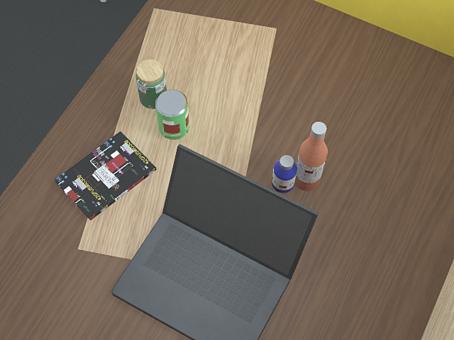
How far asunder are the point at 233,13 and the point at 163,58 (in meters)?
0.231

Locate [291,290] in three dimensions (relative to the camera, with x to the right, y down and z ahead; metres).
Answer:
(0.138, 0.259, 1.561)

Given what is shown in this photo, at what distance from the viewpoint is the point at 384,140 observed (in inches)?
68.42

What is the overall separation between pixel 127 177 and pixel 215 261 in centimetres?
28.7

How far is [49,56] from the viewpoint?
289.8 centimetres

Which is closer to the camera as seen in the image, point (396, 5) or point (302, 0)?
point (396, 5)

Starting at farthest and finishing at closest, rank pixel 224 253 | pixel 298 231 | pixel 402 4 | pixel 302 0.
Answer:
pixel 302 0 > pixel 402 4 > pixel 224 253 > pixel 298 231

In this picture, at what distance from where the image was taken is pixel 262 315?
152.1 centimetres

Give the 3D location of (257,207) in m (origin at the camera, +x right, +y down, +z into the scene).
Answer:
(0.063, 0.076, 1.494)

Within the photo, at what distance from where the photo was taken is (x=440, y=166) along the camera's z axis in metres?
1.707

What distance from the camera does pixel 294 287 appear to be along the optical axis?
1.565 meters

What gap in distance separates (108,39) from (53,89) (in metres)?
0.314

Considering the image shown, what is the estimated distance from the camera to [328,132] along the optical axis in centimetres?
174.7

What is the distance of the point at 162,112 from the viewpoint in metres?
1.637

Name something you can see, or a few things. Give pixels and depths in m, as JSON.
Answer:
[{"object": "can", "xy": [172, 114], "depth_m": 1.634}, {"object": "book", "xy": [105, 175], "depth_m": 1.671}]

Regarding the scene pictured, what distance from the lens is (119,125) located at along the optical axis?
174.6 centimetres

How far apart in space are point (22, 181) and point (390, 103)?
0.899 m

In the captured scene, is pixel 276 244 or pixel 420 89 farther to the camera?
pixel 420 89
